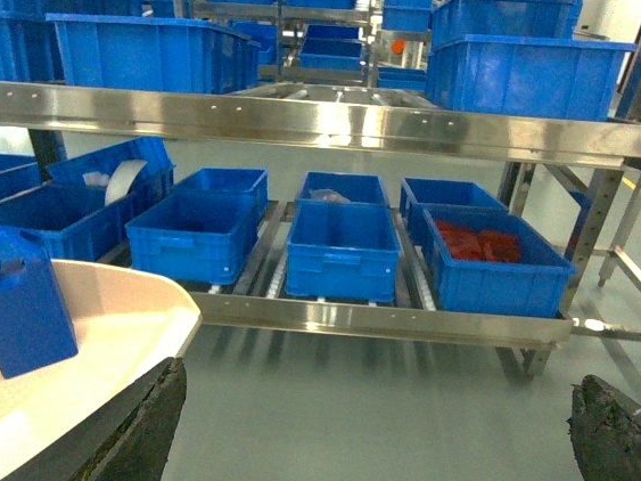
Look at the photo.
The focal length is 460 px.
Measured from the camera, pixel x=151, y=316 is 35 centimetres away.
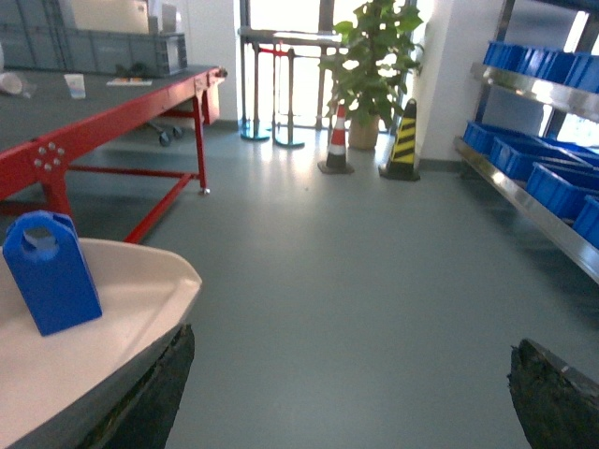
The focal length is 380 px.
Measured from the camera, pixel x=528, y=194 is 207 centimetres away.
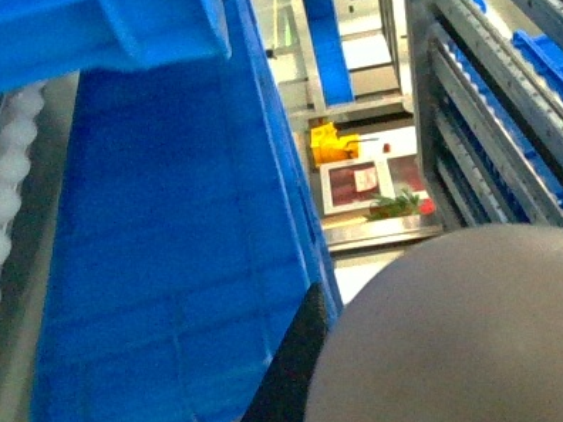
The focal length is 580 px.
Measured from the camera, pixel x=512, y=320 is 7 centimetres away.
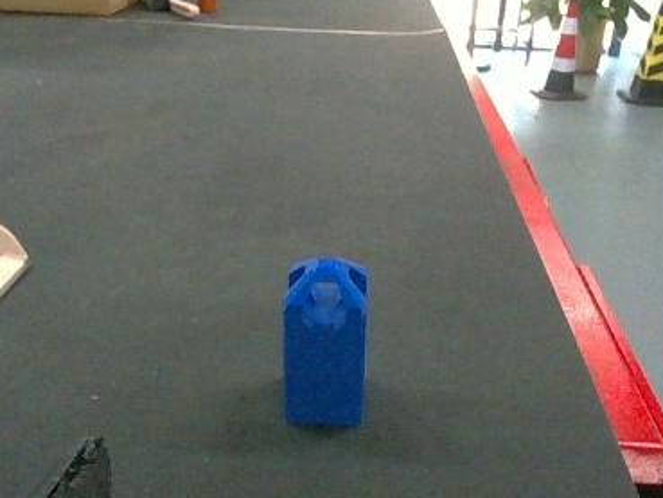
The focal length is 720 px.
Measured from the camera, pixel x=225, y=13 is 165 centimetres away.
